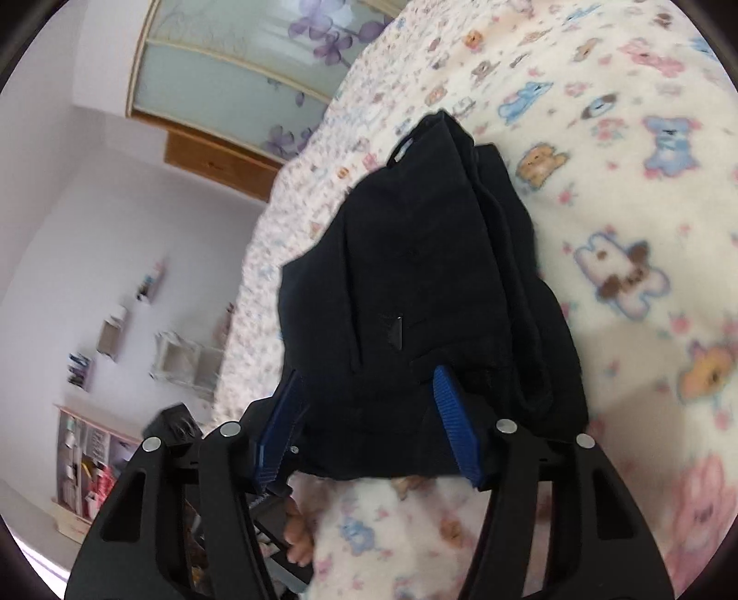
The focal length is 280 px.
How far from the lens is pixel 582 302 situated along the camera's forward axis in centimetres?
9.3

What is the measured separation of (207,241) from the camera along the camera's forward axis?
2743 mm

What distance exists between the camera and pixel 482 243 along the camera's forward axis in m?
0.12

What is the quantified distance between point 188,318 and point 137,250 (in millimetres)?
967

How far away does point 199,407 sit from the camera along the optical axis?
2010 millimetres

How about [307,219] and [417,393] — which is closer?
[417,393]

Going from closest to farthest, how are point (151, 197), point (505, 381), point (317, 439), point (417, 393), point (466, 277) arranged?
point (505, 381) → point (466, 277) → point (417, 393) → point (317, 439) → point (151, 197)

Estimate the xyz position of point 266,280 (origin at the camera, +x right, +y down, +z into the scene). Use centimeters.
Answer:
(-29.1, -5.6, 77.2)

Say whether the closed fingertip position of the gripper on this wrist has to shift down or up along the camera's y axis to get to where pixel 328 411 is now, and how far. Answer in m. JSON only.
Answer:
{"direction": "down", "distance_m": 0.042}

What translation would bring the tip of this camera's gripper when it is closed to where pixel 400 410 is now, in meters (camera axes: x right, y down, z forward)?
(0.016, 0.025, 0.021)

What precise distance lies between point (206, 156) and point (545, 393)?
361.1 cm

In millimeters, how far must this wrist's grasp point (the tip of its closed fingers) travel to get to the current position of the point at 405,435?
45

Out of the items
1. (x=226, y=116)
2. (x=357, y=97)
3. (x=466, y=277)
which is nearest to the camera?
(x=466, y=277)

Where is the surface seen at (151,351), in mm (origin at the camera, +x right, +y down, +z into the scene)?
(-1931, 455, 1956)

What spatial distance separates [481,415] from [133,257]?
3.19 metres

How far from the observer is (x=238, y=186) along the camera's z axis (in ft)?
10.16

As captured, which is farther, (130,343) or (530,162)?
(130,343)

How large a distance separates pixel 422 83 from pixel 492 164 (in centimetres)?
22.8

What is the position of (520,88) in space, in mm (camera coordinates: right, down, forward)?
(115, -160, 147)

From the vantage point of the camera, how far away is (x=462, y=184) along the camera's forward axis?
4.94 inches

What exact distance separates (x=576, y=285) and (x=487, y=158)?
93 mm

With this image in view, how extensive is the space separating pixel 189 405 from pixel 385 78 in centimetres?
257.1

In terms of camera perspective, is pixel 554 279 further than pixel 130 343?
No

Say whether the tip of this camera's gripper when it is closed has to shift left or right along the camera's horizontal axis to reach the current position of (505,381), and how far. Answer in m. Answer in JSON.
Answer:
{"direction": "right", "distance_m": 0.051}

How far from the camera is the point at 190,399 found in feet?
6.54

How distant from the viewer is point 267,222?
40.62 inches

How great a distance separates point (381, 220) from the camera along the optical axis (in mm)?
176
